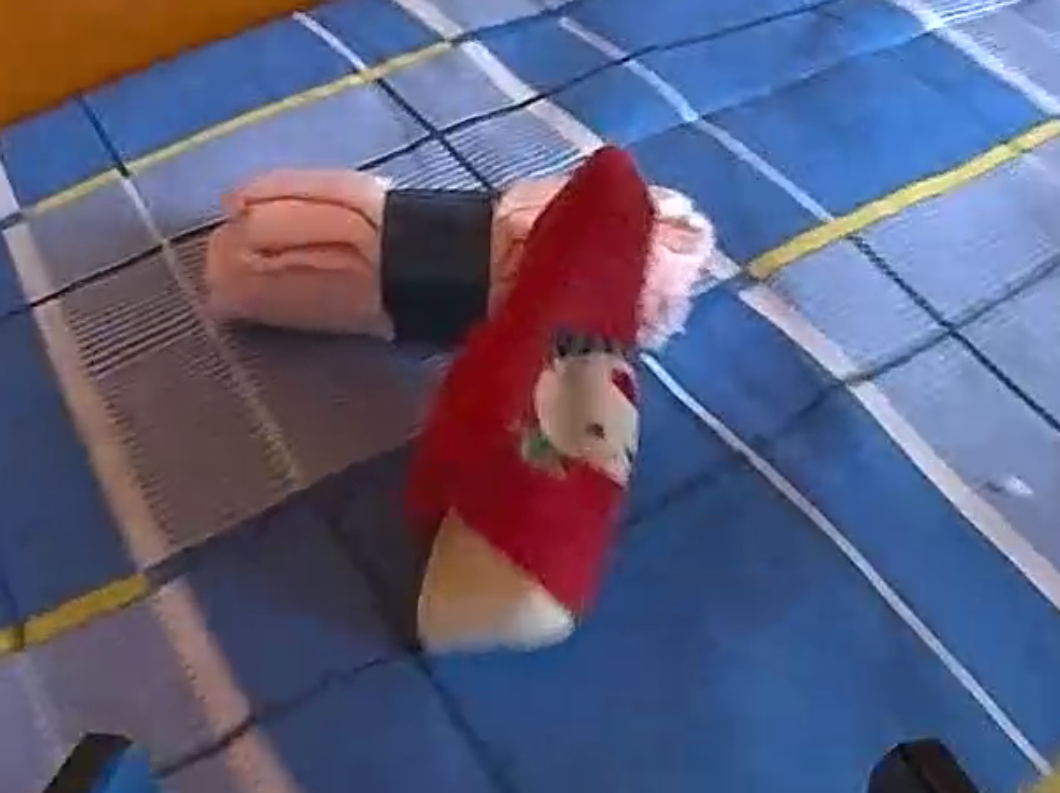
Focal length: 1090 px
- How long is the red sock please?
- 11.2cm
- I'm about to grab the red sock. How wide is it?
- 4.2cm
